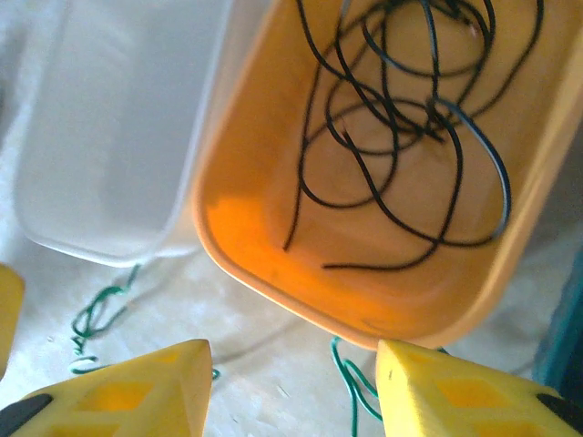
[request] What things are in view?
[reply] An orange bin holding black cords, a whitish translucent bin, green strings, yellow gripper fingers and part of a teal object are in view.
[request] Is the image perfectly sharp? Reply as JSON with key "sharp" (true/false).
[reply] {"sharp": false}
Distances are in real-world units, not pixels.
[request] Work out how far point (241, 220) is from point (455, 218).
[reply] about 5.1 inches
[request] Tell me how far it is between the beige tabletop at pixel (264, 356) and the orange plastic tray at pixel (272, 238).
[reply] about 3.2 inches
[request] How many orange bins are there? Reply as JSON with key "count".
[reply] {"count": 1}
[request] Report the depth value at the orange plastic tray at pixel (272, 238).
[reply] about 9.7 inches
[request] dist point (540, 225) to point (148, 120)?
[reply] about 11.9 inches
